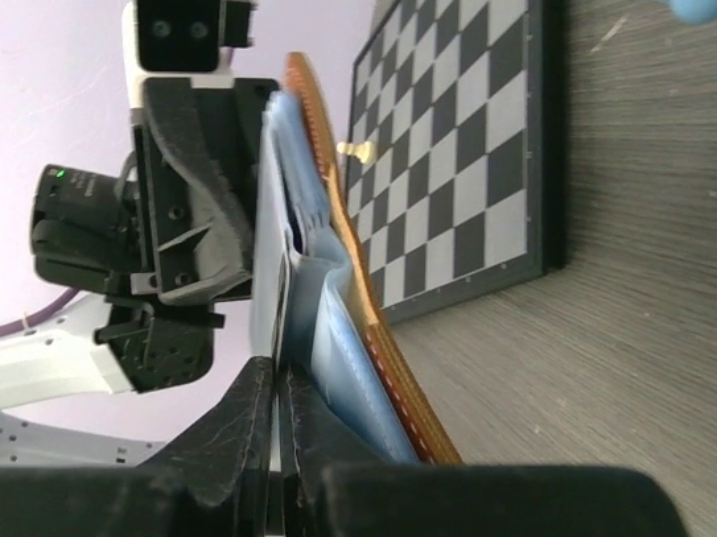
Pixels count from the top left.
Prompt: how far the black-and-white chessboard near (458, 74) from gripper fingers
A rough figure will do.
Response: Roughly 32 cm.

